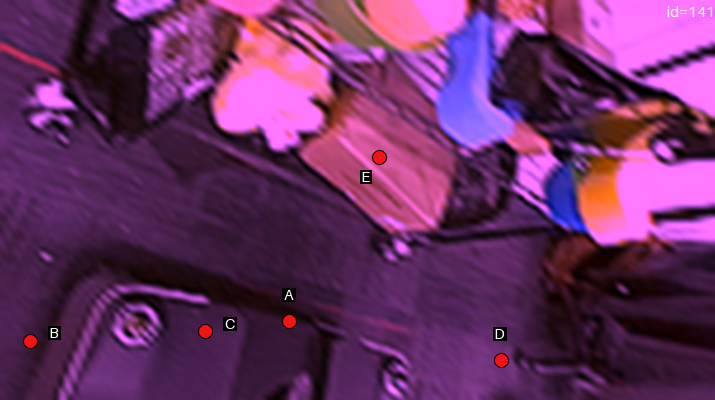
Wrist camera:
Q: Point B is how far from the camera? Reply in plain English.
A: Point B is at a depth of 0.725m.
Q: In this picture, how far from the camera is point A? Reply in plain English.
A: In camera coordinates, point A has a depth of 0.814m.
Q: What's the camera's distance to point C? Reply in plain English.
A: The distance between the lens and point C is 0.660m.
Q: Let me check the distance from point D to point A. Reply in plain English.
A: The actual distance between point D and point A is close to 1.139m.
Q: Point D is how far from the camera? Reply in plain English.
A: The distance from the camera to point D comes out to 1.626m.
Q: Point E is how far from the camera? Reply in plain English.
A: Along the camera's viewing axis, point E is 0.859m out.
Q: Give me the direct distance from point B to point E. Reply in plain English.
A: Taking depth into account, point B and point E are 0.708m apart.
